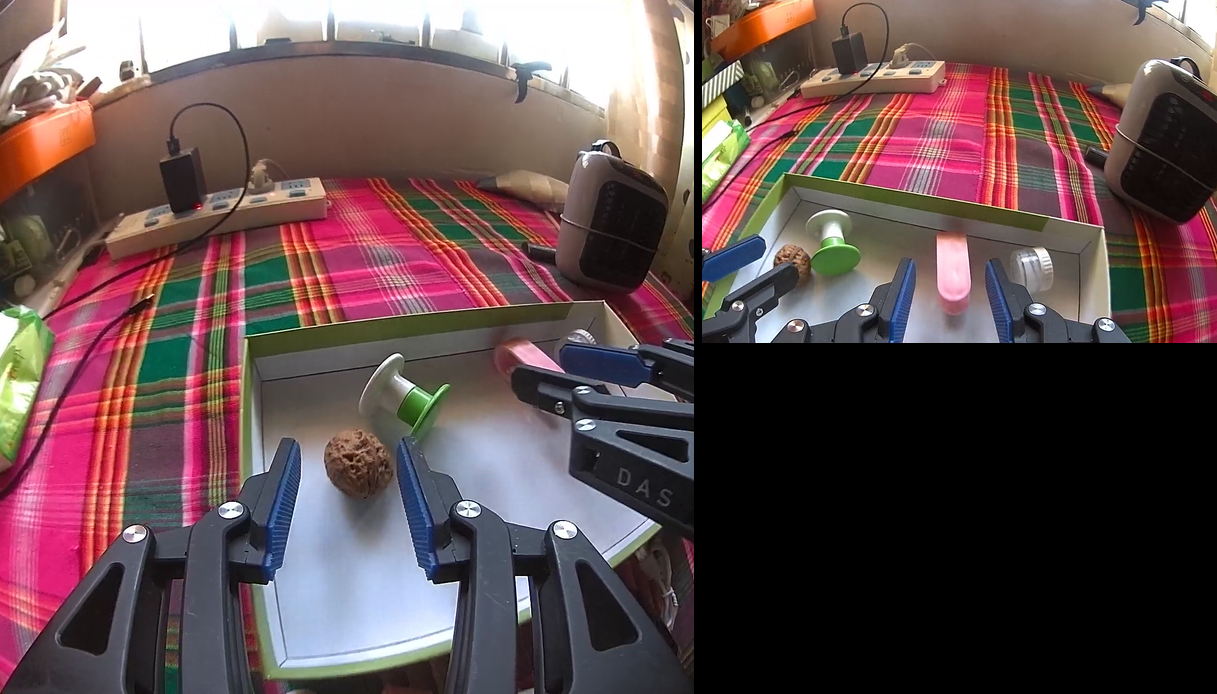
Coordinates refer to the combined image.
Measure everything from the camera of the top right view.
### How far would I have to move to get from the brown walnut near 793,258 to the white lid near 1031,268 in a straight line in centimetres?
14.8 centimetres

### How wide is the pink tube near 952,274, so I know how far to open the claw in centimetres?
1.8 centimetres

